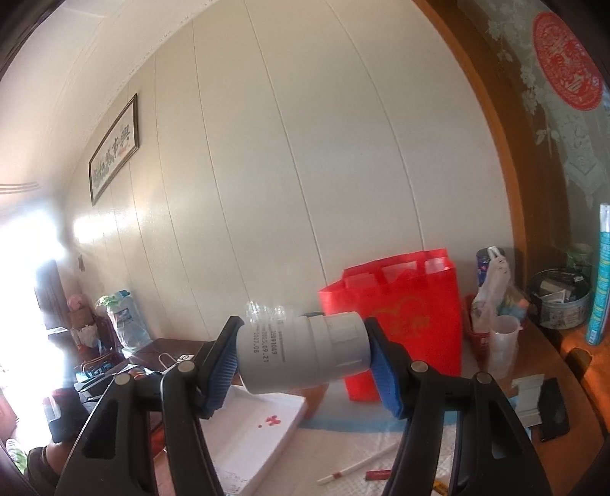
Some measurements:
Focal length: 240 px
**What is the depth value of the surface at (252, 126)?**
Around 87.3 cm

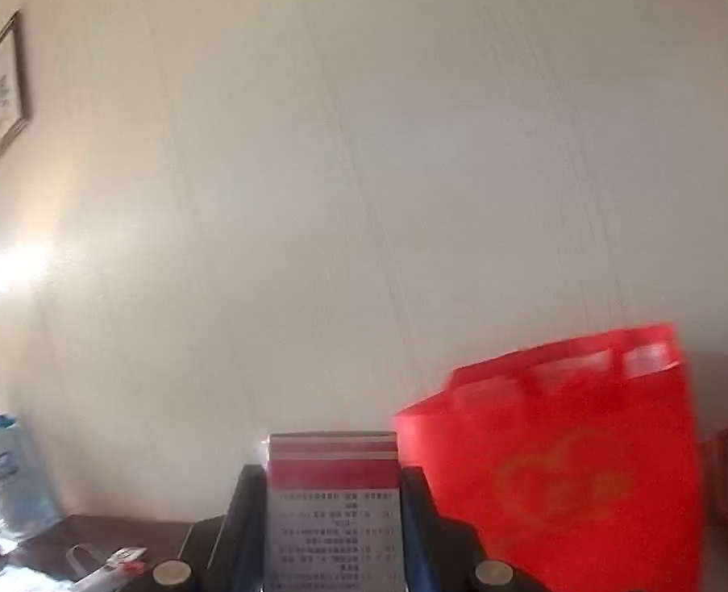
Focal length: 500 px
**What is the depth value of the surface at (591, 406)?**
Around 33.4 cm

